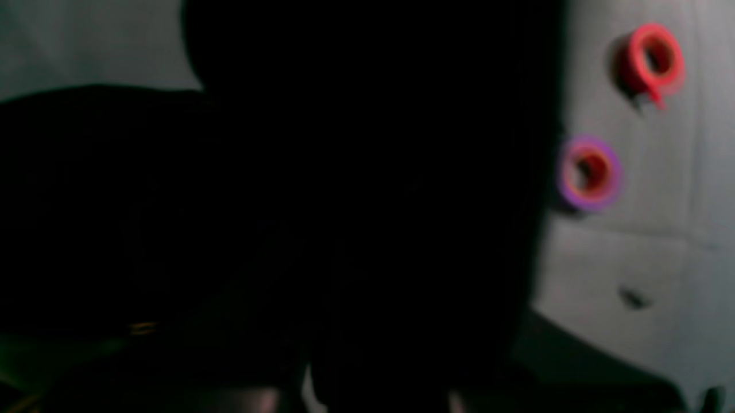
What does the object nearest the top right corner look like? a red ring, like a tape roll
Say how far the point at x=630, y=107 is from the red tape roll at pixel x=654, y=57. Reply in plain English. Just about 2 inches.
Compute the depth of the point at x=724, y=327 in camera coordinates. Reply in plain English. 10 inches or so.
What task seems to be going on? can't tell, the view is mostly blocked
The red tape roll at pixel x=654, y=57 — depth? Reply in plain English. Its depth is about 10 inches.
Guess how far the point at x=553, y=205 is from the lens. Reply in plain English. I'd say 9 inches.
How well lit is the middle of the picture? very dark, almost black
